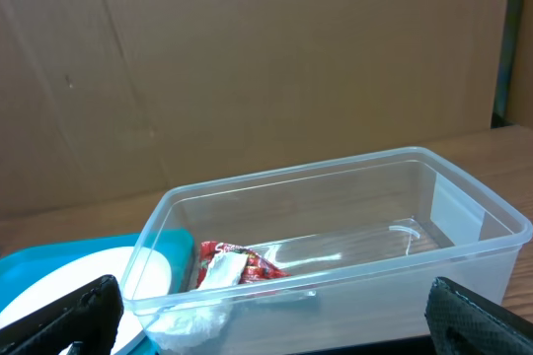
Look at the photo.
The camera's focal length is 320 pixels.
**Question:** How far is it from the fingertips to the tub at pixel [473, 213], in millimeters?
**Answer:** around 281 millimeters

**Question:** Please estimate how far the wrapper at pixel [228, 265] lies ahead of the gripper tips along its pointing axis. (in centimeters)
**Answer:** around 19.2 centimeters

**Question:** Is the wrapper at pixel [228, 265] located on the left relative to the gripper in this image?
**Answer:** yes

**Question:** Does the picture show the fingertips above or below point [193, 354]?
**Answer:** above

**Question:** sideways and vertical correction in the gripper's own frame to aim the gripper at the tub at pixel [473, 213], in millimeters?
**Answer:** right 189 millimeters, then down 86 millimeters

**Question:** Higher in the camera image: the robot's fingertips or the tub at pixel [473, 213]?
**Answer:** the tub at pixel [473, 213]

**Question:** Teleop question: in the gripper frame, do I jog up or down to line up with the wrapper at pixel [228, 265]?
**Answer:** down

